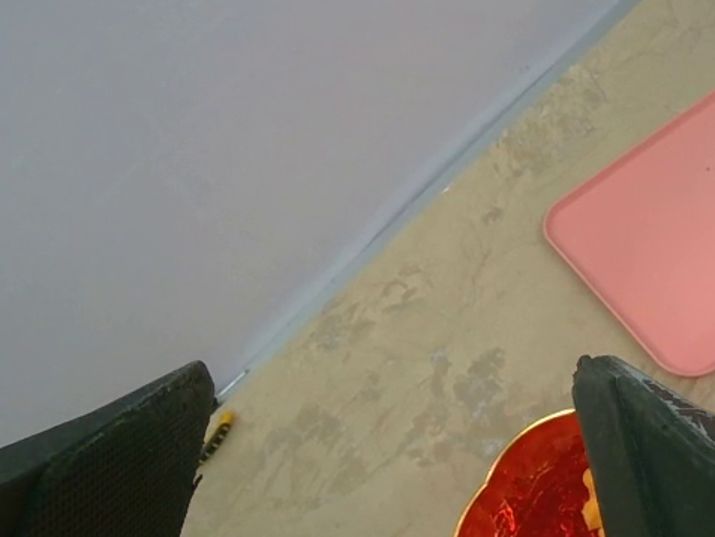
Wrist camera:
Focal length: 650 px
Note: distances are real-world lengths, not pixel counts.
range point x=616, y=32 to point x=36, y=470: 76 centimeters.
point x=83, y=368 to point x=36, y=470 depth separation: 53 centimeters.
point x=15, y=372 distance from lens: 59 centimeters.
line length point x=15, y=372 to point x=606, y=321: 51 centimeters.
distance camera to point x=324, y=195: 66 centimeters.
